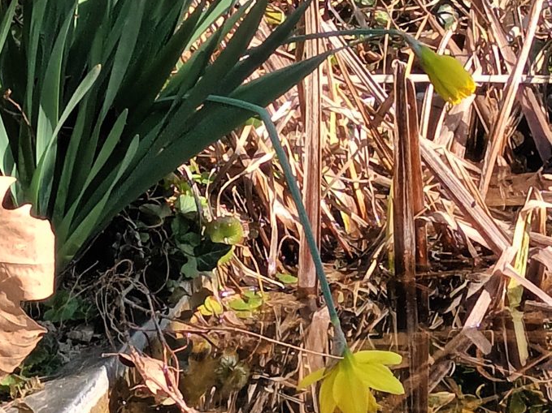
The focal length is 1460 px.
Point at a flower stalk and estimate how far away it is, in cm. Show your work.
Location: (302, 215)
Endpoints: (249, 103), (347, 350)
Size in the image = √((347 − 249)² + (350 − 103)²) = 266 px
Actual size ≈ 19.0 cm
Distance = focal length × actual size / size in the image = 1460 × 19.0 / 266 = 104.3 cm
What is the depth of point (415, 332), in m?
1.27
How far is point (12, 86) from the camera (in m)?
1.14
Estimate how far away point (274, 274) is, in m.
1.41
